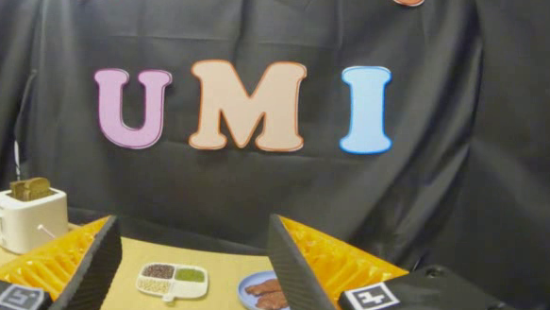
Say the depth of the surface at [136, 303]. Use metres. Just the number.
0.513
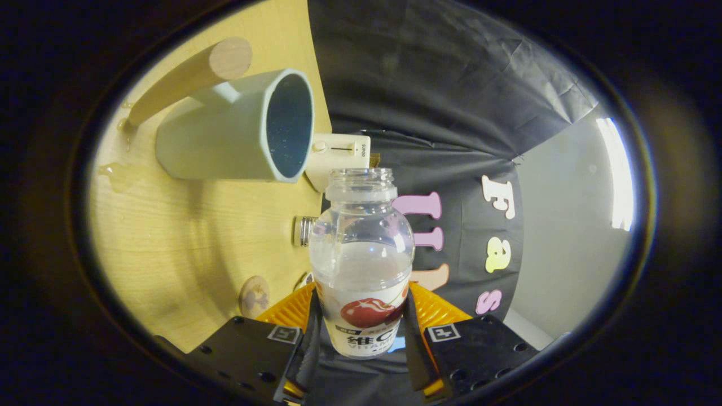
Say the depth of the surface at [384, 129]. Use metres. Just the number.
0.964
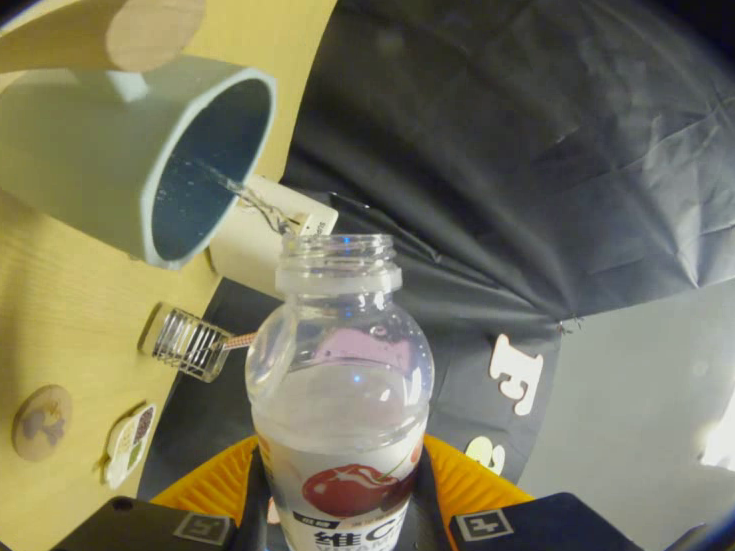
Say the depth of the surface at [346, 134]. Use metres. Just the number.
0.847
